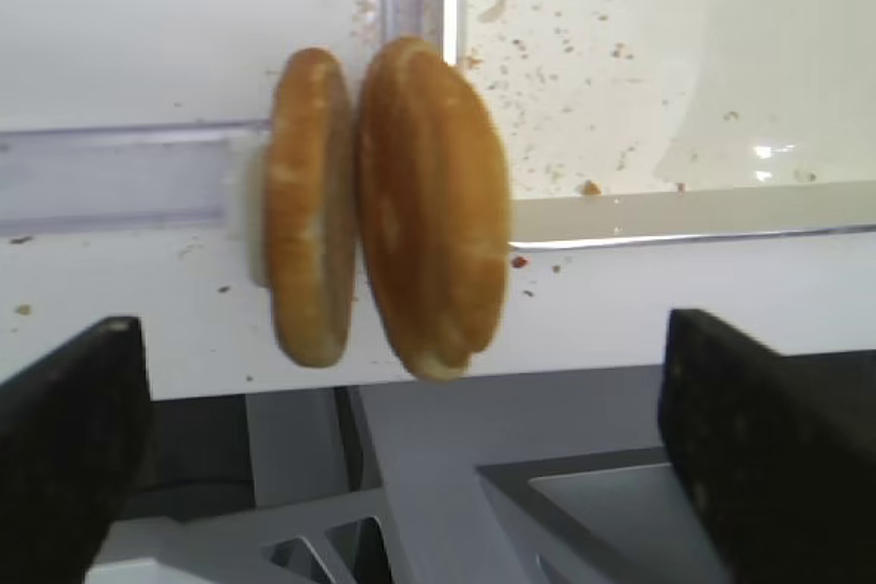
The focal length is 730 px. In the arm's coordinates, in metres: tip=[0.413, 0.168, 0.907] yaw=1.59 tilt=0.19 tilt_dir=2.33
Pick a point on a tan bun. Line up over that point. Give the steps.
Tan bun: pixel (432, 164)
Going straight down, the gripper lands at: (360, 226)
Offset right in the image ≈ 0.014 m
Offset up in the image ≈ 0.024 m
Image right, in the arm's axes = (cos(yaw), sin(yaw)) = (cos(1.59), sin(1.59)) = (-0.019, 1.000)
Image up, in the arm's axes = (-sin(yaw), cos(yaw)) = (-1.000, -0.019)
Move = offset right × image right + offset up × image up = 0.014 × (-0.019, 1.000) + 0.024 × (-1.000, -0.019) = (-0.024, 0.014) m
Target = tip + move = (0.413, 0.168) + (-0.024, 0.014) = (0.389, 0.182) m
Distance to move = √((-0.024)² + 0.014²) = 0.028 m
Already lined up (within 0.02 m)? 0.028 ≥ 0.02, so no
